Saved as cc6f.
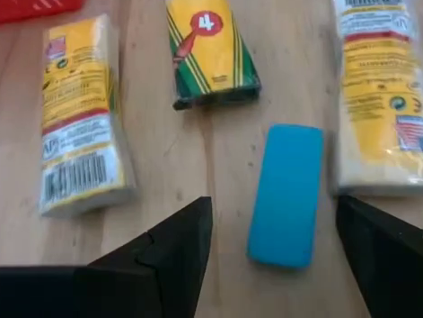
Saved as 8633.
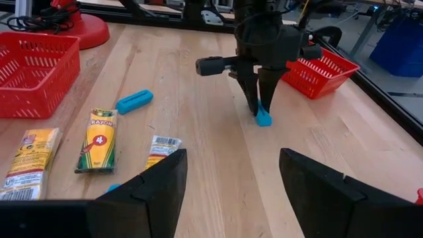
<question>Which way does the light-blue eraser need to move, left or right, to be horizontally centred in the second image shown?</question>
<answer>Right</answer>
